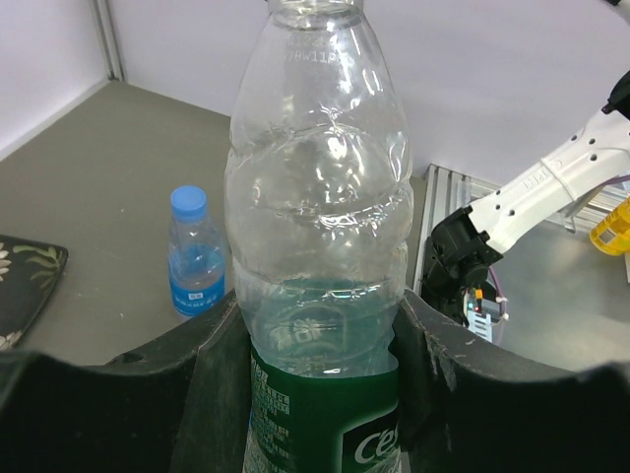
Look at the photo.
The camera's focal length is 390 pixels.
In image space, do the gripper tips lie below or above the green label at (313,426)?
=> above
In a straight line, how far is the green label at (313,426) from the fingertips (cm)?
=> 5.8 cm
